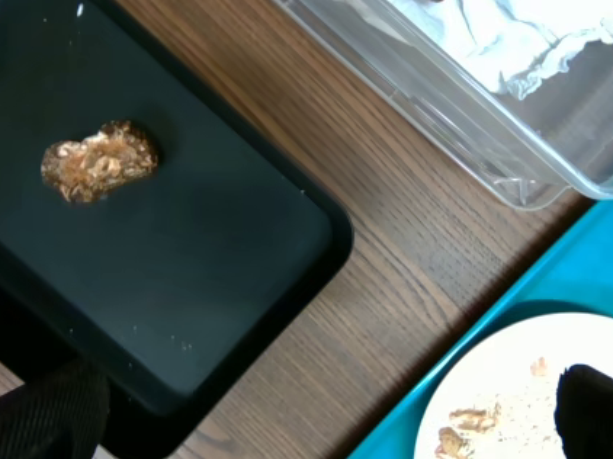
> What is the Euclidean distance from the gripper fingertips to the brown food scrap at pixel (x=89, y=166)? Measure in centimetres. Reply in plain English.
The brown food scrap at pixel (x=89, y=166) is located 23.5 centimetres from the end effector's fingertips.
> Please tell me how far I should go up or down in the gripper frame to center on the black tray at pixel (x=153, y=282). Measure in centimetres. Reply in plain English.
The up/down move of the end effector in its own frame that lines it up with the black tray at pixel (x=153, y=282) is 9.6 centimetres down.
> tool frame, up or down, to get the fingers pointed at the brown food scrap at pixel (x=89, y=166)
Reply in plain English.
In the gripper frame, pointing straight at the brown food scrap at pixel (x=89, y=166) requires the gripper to move down.
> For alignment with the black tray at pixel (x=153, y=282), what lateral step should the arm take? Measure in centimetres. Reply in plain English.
The left-right offset of the black tray at pixel (x=153, y=282) with respect to the end effector is 11.4 centimetres to the left.
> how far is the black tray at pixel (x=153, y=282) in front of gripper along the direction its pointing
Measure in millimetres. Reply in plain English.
To be level with the black tray at pixel (x=153, y=282), the gripper must still advance 177 millimetres.
